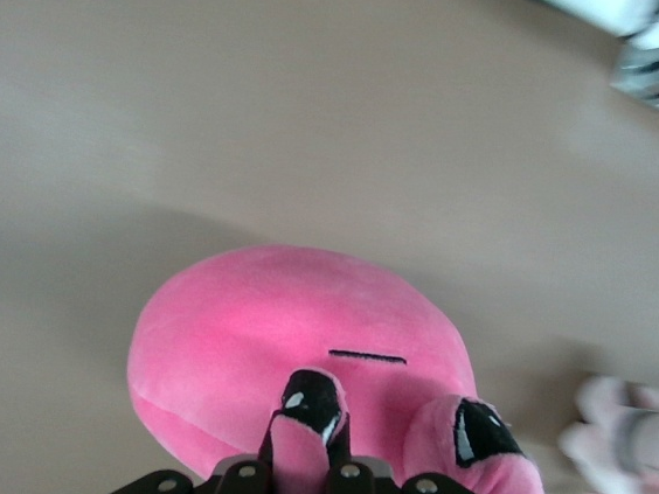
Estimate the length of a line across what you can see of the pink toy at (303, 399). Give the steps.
Actual size ≈ 14.2 cm
Edges: (141, 418), (473, 380)
Size in the image = √((473 − 141)² + (418 − 380)²) = 334 px
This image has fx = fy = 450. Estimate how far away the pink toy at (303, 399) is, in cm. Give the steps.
Distance from the camera = focal length × actual size ÷ size in the image = 450 × 14.2 ÷ 334 = 19.1 cm
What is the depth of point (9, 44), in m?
0.326
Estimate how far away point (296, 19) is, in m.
0.361
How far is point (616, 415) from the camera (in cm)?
45.3
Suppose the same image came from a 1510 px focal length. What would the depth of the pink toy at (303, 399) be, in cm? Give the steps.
Distance from the camera = focal length × actual size ÷ size in the image = 1510 × 14.2 ÷ 334 = 64.2 cm
